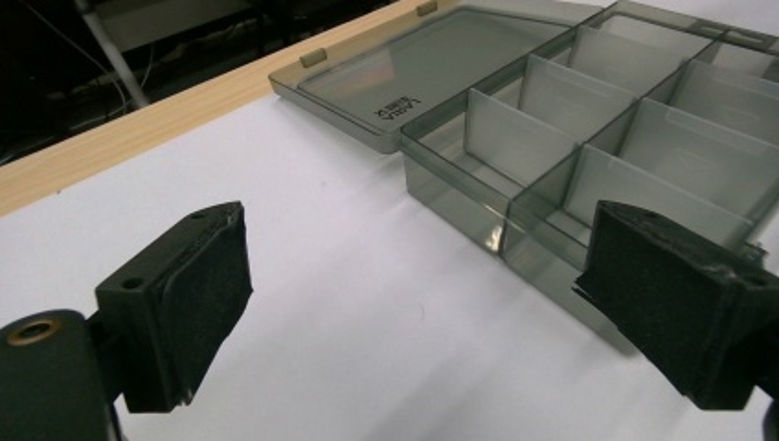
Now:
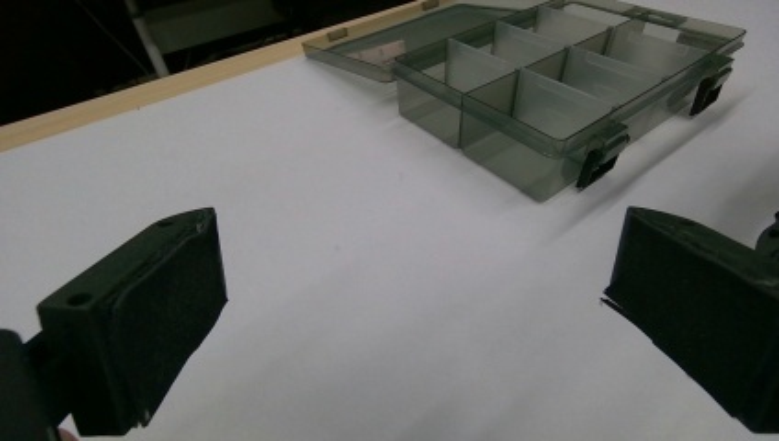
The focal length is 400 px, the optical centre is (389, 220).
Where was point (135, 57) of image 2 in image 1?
[92, 57]
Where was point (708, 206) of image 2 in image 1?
out of view
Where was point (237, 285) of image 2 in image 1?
out of view
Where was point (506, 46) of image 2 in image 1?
[541, 87]
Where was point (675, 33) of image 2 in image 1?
[764, 61]
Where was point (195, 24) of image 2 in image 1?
[155, 16]
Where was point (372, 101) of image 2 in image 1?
[368, 170]
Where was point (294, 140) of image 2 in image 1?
[269, 244]
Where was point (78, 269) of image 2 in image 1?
out of view
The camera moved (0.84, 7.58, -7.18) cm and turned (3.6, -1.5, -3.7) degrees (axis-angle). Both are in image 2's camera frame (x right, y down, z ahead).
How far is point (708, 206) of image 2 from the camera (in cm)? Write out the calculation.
In image 1: out of view, so can't triangulate
Depth by eye: about 20.9 cm
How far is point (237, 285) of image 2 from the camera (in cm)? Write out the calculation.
In image 1: out of view, so can't triangulate
Depth by eye: about 18.9 cm
